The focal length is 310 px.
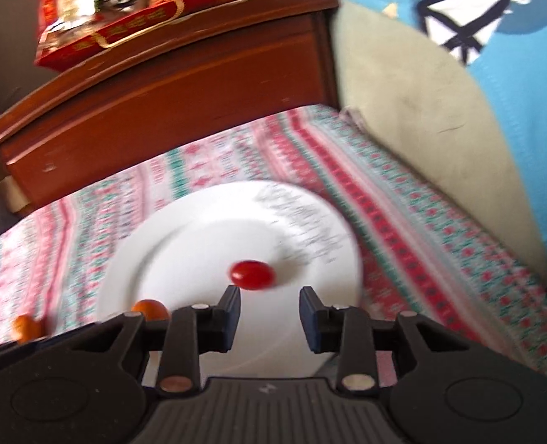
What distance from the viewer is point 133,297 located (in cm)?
22.4

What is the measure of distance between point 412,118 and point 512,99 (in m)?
0.122

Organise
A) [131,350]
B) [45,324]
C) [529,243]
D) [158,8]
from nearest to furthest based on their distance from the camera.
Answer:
[131,350], [529,243], [45,324], [158,8]

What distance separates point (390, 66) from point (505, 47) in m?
0.138

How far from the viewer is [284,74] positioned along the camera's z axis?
1.113ft

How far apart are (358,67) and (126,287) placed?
1.058 feet

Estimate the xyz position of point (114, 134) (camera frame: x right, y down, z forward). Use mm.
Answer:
(-189, -105, 325)

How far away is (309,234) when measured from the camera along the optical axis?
0.752 feet

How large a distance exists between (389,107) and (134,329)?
0.293 metres

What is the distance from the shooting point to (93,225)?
314mm

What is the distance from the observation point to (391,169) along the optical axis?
26.0 centimetres

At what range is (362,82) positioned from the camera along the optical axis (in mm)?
313

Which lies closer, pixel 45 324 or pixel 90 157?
pixel 45 324

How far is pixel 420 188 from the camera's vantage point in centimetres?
23.7

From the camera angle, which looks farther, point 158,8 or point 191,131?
point 158,8

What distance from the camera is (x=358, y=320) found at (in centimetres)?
8.8

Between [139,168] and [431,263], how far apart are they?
32.7cm

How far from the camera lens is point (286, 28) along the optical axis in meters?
0.301

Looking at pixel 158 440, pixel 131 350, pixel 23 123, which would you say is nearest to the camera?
pixel 158 440

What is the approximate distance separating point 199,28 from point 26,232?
344 mm

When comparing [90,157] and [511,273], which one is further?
[90,157]

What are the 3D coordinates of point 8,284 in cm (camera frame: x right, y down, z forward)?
(-33.6, 8.1, 28.1)

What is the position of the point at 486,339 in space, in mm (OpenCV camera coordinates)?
(125, 69, 140)
